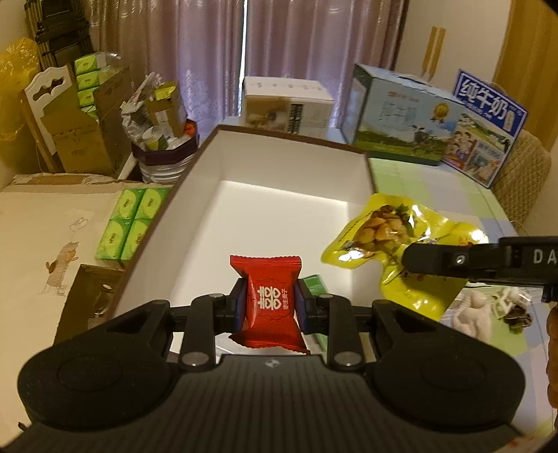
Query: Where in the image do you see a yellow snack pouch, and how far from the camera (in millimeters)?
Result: <390, 244>, 155 millimeters
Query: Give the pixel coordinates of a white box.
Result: <279, 195>
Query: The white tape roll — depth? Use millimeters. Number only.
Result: Not in the image.
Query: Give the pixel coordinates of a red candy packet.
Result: <270, 302>
